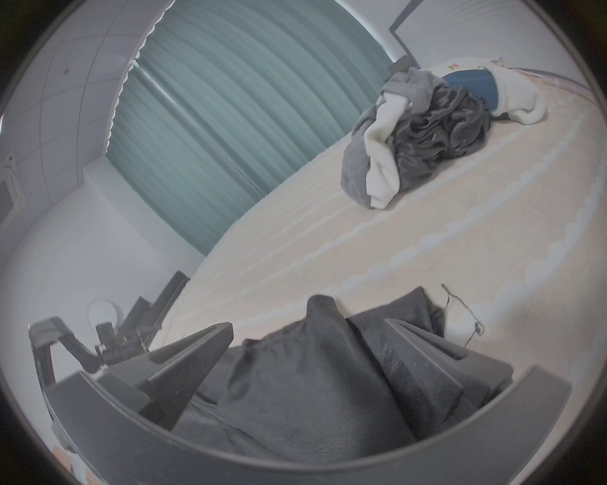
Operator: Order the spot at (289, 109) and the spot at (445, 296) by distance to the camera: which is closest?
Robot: The spot at (445, 296) is closer.
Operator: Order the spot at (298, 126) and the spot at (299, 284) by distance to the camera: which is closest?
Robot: The spot at (299, 284) is closer.
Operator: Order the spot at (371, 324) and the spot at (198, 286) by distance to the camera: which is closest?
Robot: The spot at (371, 324) is closer.
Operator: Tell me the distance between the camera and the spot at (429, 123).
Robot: I'd say 14.1 cm.
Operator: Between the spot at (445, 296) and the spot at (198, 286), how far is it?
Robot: Straight line: 86.4 cm.
